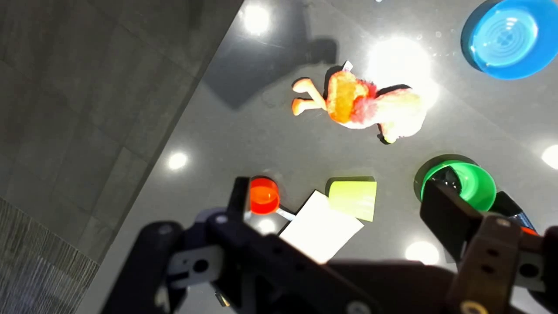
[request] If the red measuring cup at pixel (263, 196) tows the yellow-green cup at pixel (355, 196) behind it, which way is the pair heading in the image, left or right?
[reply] left
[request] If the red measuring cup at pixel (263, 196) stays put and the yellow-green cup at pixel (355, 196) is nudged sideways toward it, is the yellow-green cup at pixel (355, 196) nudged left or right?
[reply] left
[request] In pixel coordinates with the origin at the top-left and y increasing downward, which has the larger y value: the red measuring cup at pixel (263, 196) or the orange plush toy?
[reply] the red measuring cup
